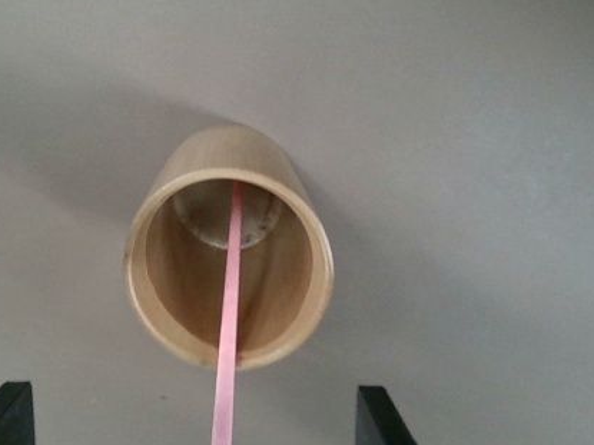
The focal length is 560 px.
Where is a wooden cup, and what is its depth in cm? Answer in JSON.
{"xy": [178, 238], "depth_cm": 29.8}
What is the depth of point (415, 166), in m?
0.325
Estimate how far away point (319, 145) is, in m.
0.322
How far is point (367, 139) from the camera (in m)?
0.321
